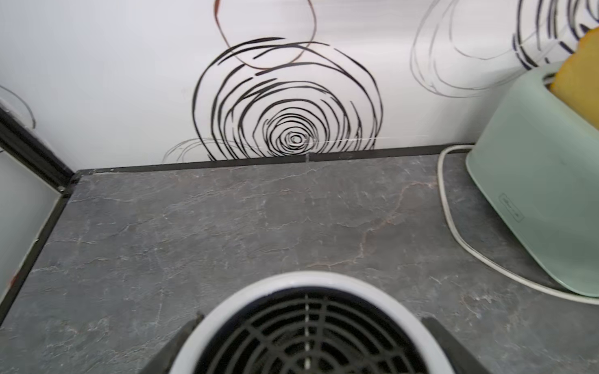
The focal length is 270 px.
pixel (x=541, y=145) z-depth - 29.4 cm
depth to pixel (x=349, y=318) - 7.8 cm
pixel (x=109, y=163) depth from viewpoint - 51.5 cm
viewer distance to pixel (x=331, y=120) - 46.1 cm
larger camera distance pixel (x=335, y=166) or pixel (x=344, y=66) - pixel (x=335, y=166)
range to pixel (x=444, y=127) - 47.5 cm
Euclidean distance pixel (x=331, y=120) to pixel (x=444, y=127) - 20.5 cm
